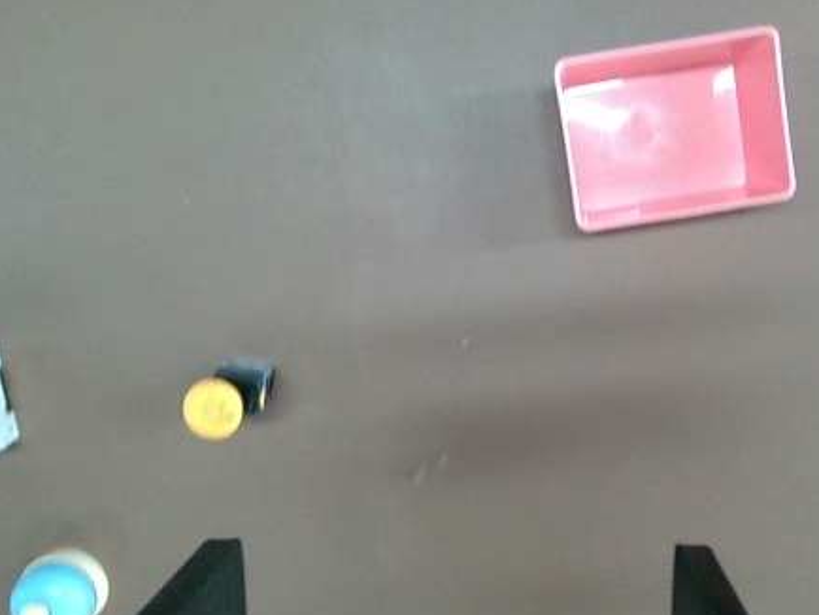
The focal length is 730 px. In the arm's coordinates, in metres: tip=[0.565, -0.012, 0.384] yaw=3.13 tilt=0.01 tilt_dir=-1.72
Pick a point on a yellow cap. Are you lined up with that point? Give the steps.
Yellow cap: at (214, 408)
Spot straight below the gripper: (494, 323)
Error right in the picture ~ -0.188 m
Error up in the picture ~ -0.047 m
Picture right, in the arm's axes = (cos(yaw), sin(yaw)) = (cos(3.13), sin(3.13)) = (-1.000, 0.012)
Picture up, in the arm's axes = (-sin(yaw), cos(yaw)) = (-0.012, -1.000)
Move = error right * picture right + error up * picture up = -0.188 * (-1.000, 0.012) + (-0.047) * (-0.012, -1.000) = (0.189, 0.045) m
Goal = tip + move = (0.565, -0.012) + (0.189, 0.045) = (0.754, 0.033) m
Distance to move = sqrt(0.189**2 + 0.045**2) = 0.194 m
Lined up (within 0.02 m)? 0.194 >= 0.02, so no
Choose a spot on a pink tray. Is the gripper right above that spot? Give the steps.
Pink tray: at (674, 125)
Spot straight below the gripper: (494, 323)
Error right in the picture ~ 0.134 m
Error up in the picture ~ 0.145 m
Picture right, in the arm's axes = (cos(yaw), sin(yaw)) = (cos(3.13), sin(3.13)) = (-1.000, 0.012)
Picture up, in the arm's axes = (-sin(yaw), cos(yaw)) = (-0.012, -1.000)
Move = error right * picture right + error up * picture up = 0.134 * (-1.000, 0.012) + 0.145 * (-0.012, -1.000) = (-0.136, -0.143) m
Goal = tip + move = (0.565, -0.012) + (-0.136, -0.143) = (0.429, -0.155) m
Distance to move = sqrt((-0.136)**2 + (-0.143)**2) = 0.197 m
Lined up (within 0.02 m)? 0.197 >= 0.02, so no
